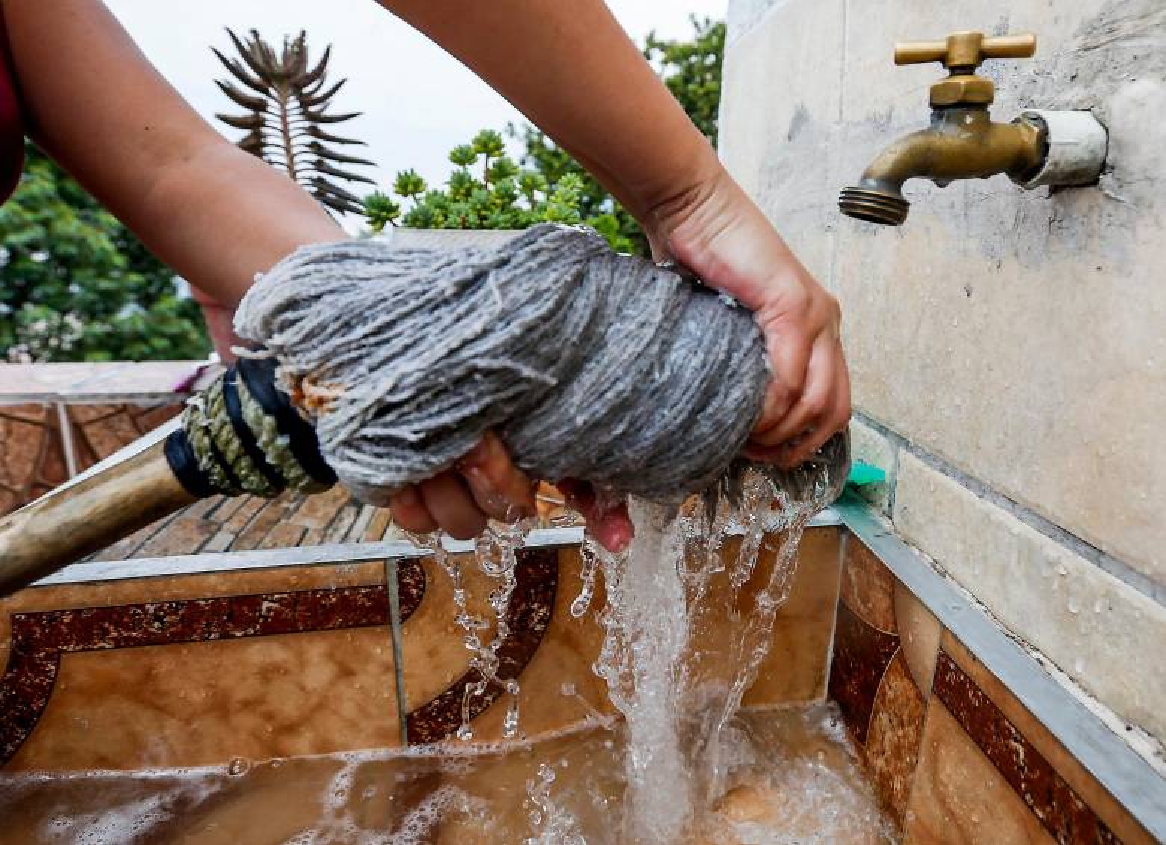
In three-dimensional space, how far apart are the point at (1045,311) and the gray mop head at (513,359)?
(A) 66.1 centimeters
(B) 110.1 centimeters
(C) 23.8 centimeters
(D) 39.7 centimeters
D

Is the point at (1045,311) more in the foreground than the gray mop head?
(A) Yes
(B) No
B

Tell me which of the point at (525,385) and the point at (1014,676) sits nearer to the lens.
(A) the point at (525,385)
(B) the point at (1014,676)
A

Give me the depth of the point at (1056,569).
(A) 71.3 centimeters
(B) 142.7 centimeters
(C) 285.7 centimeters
A

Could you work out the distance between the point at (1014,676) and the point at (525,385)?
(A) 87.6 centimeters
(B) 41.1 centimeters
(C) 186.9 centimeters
B

